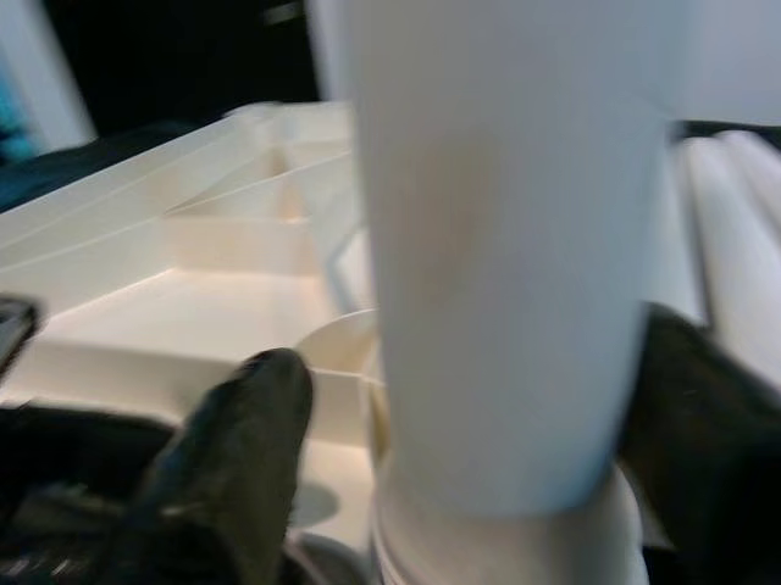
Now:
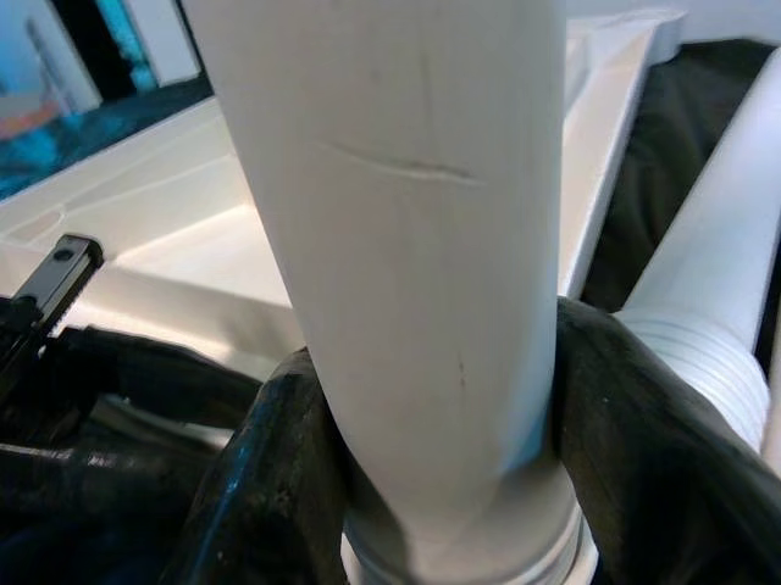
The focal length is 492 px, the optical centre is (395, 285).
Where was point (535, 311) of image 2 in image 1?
[627, 311]
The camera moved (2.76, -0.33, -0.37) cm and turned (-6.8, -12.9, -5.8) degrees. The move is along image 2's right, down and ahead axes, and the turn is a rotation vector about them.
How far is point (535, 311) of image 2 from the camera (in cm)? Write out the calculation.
In image 1: (627, 311)
Lens distortion: small
With the camera's turn undone = (627, 311) rotated by (6.8, 12.9, 5.8) degrees = (779, 285)
Disparity in x = 779 - 535 = 244 px
Pixels from centre = 779 - 395 = 384 px
Depth = (focal length * move right - pixels from centre * move ahead) / disparity = (492 * 2.76 - 384 * (-0.37)) / 244 = (1357.92 - (-142.08)) / 244 = 1500 / 244 = 6.1 cm
